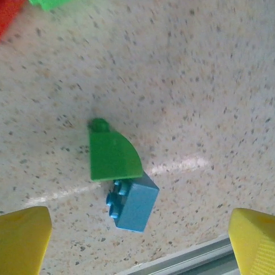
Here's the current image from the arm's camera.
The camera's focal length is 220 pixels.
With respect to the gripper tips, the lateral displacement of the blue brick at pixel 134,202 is 0.3 cm left.
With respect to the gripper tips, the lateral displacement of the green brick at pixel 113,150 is 1.5 cm left.
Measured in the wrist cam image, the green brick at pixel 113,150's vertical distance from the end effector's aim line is 0.8 cm up.
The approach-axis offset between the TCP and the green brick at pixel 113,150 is 4.2 cm.
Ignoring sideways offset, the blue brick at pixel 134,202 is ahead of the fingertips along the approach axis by 3.7 cm.
